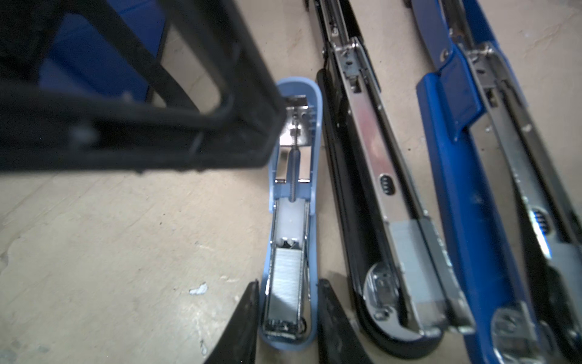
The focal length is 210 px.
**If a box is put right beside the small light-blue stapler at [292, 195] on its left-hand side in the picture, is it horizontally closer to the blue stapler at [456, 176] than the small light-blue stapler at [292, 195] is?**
No.

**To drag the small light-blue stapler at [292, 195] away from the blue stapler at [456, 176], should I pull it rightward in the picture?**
No.

